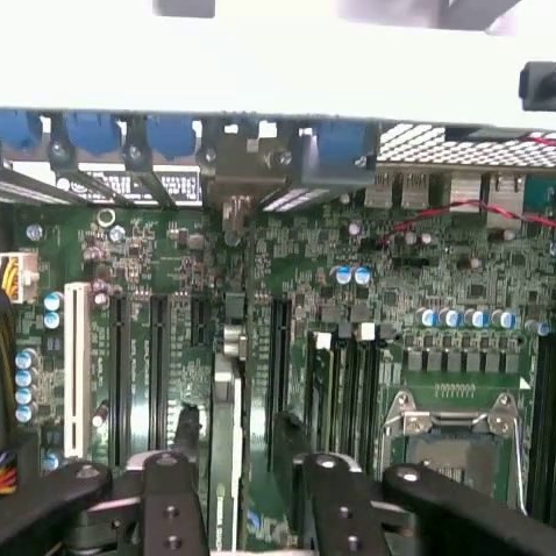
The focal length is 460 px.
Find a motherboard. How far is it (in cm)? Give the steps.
Position in the image: (384, 312)
Opposite edges: (17, 389), (540, 342)
Size in pixels = √((540 − 17)² + (389 − 342)²) = 525 px
True size ≈ 27.4 cm
Depth = focal length × true size ÷ size in pixels = 460 × 27.4 ÷ 525 = 24.0 cm
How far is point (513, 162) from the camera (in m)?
0.19
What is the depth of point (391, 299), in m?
0.24
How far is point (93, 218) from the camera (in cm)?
23.1
